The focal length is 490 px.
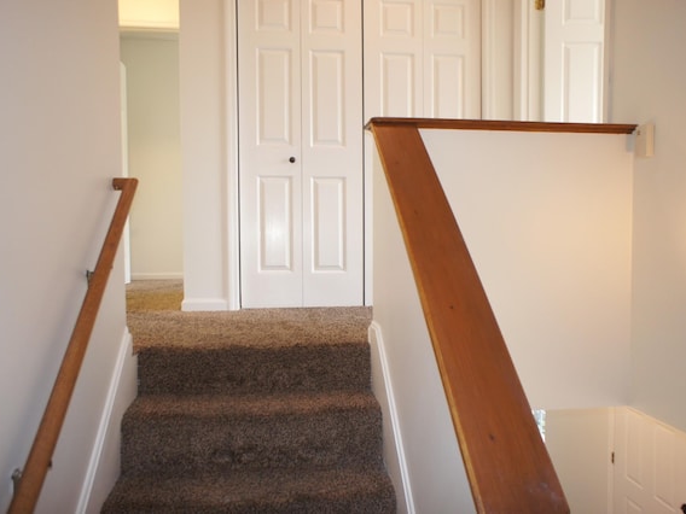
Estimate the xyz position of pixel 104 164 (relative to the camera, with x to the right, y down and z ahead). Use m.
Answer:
(-0.90, -0.35, 1.86)

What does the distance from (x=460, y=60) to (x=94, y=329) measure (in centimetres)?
273

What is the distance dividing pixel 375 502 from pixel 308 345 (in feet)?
2.29

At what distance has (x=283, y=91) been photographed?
3118 mm

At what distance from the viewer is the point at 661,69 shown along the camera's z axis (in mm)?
1909

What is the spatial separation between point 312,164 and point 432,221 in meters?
2.04

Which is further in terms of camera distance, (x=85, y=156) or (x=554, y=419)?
(x=554, y=419)

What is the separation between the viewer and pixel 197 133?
9.90 feet

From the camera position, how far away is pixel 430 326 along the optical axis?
1.03m

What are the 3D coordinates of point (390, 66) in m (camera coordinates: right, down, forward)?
(0.31, -1.24, 3.20)

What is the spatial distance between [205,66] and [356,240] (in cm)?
141

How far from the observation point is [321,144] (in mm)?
3171

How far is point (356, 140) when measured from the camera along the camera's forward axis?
3.20 metres

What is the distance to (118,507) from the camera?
5.49 ft

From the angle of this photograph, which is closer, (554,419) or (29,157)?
(29,157)

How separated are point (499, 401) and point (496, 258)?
1217 mm

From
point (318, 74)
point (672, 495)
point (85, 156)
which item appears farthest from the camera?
point (318, 74)

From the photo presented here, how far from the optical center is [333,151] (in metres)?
3.18

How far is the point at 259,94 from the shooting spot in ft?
10.2

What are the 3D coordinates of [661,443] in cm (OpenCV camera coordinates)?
(167, 98, 257)

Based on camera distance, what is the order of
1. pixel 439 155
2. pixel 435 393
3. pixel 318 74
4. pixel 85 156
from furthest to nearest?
pixel 318 74 → pixel 439 155 → pixel 85 156 → pixel 435 393

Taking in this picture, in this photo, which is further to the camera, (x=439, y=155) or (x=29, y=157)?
(x=439, y=155)

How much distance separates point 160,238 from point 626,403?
13.6 ft
